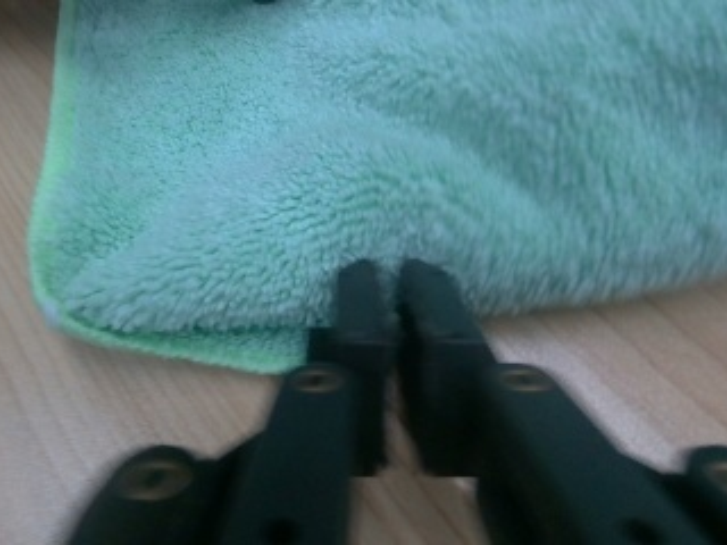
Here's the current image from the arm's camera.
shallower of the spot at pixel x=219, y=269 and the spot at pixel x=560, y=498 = The spot at pixel x=560, y=498
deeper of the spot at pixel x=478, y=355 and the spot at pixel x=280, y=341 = The spot at pixel x=280, y=341
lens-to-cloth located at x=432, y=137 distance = 102 mm
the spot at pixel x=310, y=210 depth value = 96 mm
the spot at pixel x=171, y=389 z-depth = 106 mm
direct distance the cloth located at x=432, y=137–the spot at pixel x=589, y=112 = 30 mm
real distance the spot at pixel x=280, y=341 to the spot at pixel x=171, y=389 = 31 mm
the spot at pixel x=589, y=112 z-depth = 98 mm
